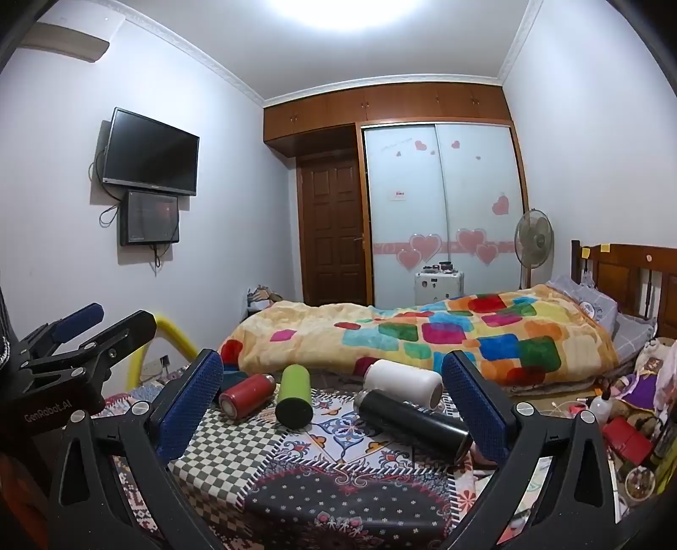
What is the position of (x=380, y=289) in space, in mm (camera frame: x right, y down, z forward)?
(450, 79, 2360)

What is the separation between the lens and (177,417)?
0.07m

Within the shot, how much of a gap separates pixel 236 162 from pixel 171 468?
2288mm

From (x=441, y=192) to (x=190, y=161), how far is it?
200.8 cm

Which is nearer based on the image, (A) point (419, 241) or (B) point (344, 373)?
(B) point (344, 373)

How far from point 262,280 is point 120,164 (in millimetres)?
1754

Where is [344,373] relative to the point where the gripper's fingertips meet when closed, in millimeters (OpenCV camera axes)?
(40, 235, 609)

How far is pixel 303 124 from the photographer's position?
2.31 metres

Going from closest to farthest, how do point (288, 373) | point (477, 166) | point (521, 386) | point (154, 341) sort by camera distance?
1. point (288, 373)
2. point (521, 386)
3. point (154, 341)
4. point (477, 166)

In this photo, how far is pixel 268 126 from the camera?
241.3cm

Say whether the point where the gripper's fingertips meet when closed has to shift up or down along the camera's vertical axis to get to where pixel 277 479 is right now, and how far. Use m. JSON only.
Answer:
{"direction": "down", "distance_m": 0.231}

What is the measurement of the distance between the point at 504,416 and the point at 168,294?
168.8 centimetres

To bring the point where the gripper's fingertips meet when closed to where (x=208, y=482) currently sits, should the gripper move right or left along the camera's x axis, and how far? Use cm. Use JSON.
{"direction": "left", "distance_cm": 16.9}

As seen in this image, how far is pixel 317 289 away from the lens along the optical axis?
10.478 ft

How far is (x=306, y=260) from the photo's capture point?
125.23 inches

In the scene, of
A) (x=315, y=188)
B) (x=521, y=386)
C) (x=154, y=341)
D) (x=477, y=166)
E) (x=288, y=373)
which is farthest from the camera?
(x=315, y=188)

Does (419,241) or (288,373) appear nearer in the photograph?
(288,373)

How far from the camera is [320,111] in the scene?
2.23 meters

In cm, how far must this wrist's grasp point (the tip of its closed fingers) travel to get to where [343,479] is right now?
26.7

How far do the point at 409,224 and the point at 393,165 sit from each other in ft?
1.85

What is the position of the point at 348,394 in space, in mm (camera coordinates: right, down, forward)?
(38, 241, 521)

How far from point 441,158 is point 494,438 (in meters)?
2.44

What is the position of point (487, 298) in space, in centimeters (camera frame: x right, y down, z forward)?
(75.3, 8.2, 109.4)

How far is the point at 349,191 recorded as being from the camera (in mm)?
2904

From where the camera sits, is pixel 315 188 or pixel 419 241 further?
pixel 315 188

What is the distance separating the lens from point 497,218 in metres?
1.93

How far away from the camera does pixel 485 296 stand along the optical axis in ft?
3.65
